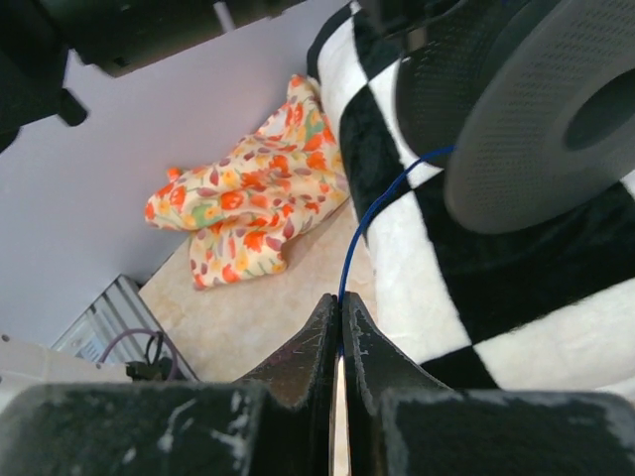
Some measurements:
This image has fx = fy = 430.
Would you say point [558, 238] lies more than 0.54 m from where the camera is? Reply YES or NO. NO
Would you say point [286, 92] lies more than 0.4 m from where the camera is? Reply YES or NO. YES
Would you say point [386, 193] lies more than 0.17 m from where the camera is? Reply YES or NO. YES
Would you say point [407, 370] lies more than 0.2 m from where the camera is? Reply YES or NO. NO
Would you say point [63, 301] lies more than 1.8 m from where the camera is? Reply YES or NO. NO
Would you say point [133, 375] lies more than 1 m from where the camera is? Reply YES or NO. NO
